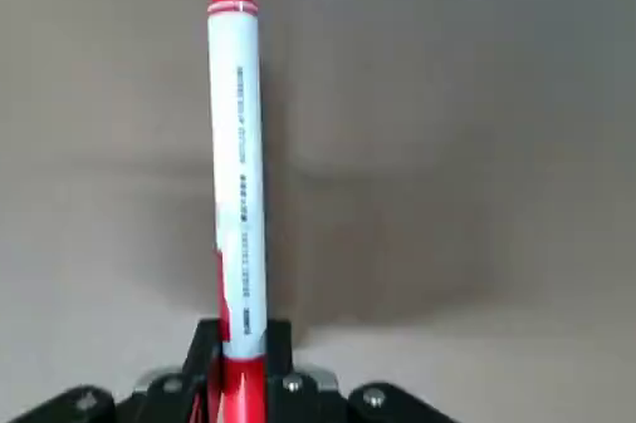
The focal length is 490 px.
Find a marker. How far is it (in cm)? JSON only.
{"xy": [231, 9], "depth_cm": 14.5}
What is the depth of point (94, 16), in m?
0.183
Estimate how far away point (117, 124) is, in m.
0.181
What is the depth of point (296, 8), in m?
0.173
